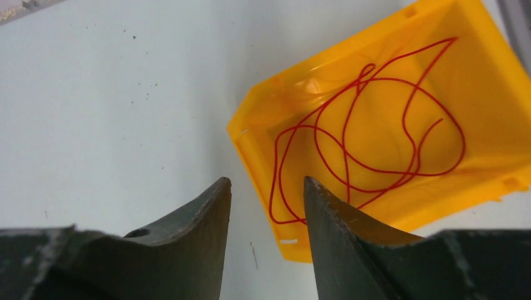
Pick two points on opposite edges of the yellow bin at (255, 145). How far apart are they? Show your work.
Physical size ≈ 12.5 cm
Edges: (349, 38), (430, 222)
Size in pixels = sqrt((430 - 349)^2 + (222 - 38)^2) = 201 px
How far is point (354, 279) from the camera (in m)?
0.063
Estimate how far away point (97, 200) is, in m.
0.285
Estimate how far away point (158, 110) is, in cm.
27.7
